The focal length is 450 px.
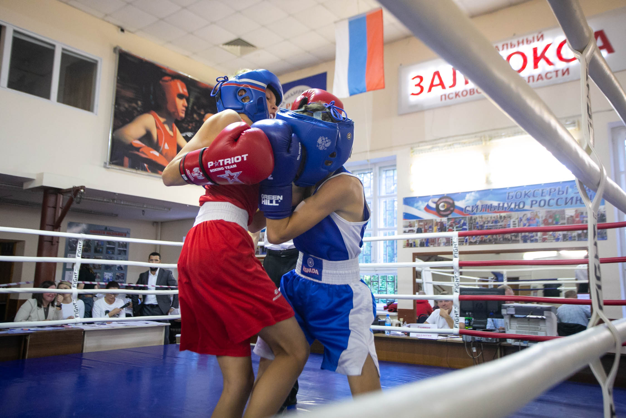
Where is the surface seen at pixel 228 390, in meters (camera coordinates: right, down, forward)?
(-0.22, 0.47, 1.17)

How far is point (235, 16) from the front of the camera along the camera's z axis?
22.0ft

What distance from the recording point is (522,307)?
290cm

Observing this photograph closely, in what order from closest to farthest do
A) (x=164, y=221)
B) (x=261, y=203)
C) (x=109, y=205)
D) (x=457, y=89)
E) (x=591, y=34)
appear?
(x=591, y=34) → (x=261, y=203) → (x=457, y=89) → (x=109, y=205) → (x=164, y=221)

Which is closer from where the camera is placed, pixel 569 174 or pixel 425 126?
pixel 569 174

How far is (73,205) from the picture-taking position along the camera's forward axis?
320 inches

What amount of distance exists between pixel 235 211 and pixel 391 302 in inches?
236

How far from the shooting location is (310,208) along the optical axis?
4.14 feet

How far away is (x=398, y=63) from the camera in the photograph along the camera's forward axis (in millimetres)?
6957

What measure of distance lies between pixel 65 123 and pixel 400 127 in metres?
4.87

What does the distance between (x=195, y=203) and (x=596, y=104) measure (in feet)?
20.0

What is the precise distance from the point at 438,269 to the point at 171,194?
14.9 feet

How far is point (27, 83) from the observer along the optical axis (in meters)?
6.17

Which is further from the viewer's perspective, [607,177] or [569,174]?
[569,174]

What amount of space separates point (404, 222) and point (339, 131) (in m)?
5.34

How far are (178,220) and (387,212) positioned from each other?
470 centimetres

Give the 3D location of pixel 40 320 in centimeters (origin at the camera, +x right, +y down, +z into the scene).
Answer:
(-241, 98, 398)

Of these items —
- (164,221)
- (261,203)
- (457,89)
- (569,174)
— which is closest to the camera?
(261,203)

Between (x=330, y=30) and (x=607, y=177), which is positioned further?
(x=330, y=30)

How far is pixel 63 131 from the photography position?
6438mm

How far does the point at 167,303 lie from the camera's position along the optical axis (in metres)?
5.14

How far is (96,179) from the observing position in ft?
22.1

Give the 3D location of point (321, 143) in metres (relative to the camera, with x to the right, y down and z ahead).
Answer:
(0.02, -0.17, 1.20)
